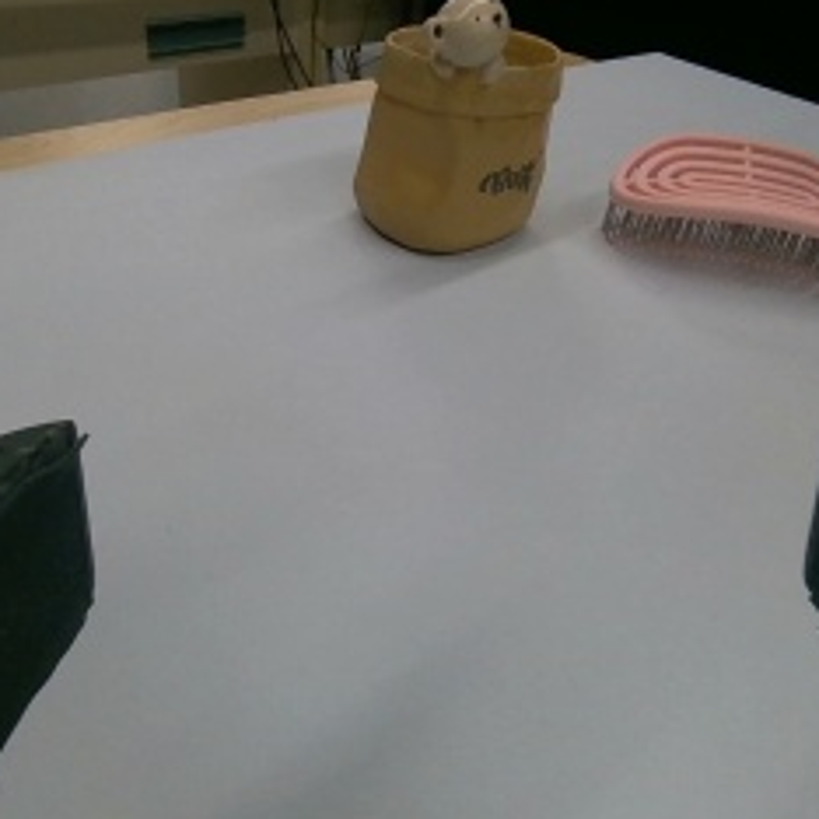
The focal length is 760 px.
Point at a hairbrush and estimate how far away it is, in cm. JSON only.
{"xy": [736, 201], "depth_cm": 32.9}
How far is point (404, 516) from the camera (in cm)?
21.0
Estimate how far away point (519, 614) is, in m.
0.188
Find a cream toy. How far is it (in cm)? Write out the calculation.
Pixel: (467, 29)
Endpoints: (425, 23), (504, 36)
Size in the image = √((504 − 425)² + (36 − 23)²) = 80 px
Actual size ≈ 2.9 cm
Depth = focal length × actual size ÷ size in the image = 760 × 2.9 ÷ 80 = 27.6 cm
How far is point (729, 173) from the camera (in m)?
0.347
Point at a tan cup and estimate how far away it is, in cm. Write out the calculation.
Pixel: (446, 183)
Endpoints: (369, 121), (544, 156)
Size in the image = √((544 − 369)² + (156 − 121)²) = 178 px
Actual size ≈ 7.6 cm
Depth = focal length × actual size ÷ size in the image = 760 × 7.6 ÷ 178 = 32.4 cm
